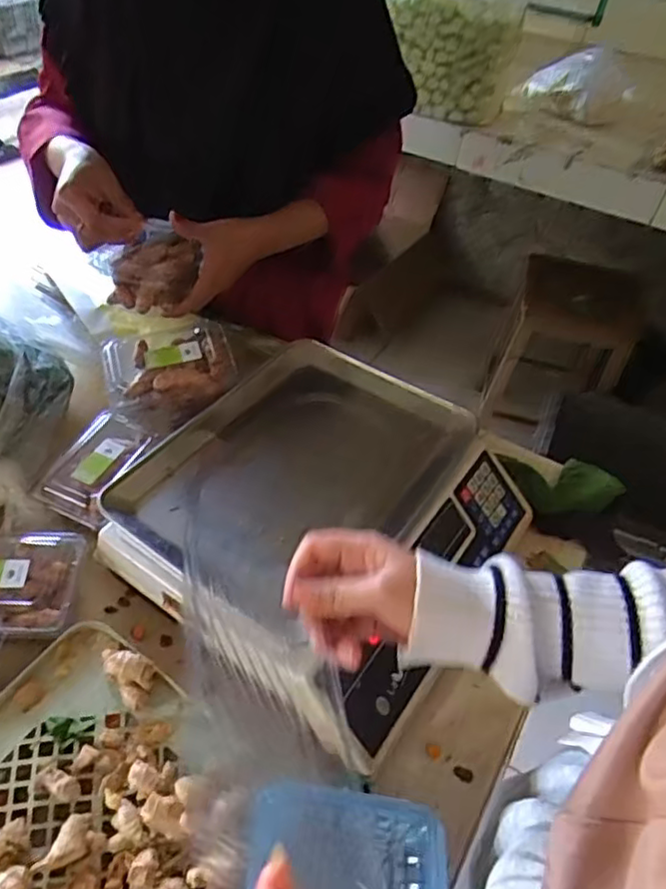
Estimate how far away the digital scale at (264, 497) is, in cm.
62.6
